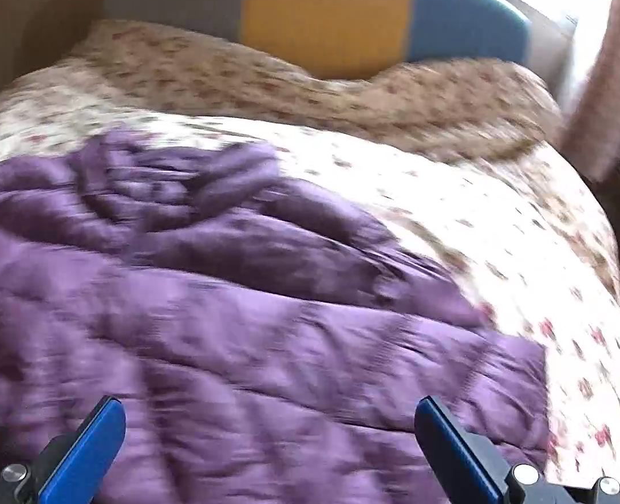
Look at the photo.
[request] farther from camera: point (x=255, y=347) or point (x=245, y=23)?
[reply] point (x=245, y=23)
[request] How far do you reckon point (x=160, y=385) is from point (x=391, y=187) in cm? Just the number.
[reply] 40.7
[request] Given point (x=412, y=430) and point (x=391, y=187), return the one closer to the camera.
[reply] point (x=412, y=430)
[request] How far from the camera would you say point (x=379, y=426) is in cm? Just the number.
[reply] 14.8
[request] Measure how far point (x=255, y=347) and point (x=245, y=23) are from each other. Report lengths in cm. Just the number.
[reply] 77.3
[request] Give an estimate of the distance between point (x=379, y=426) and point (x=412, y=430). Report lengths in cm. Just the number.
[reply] 1.7
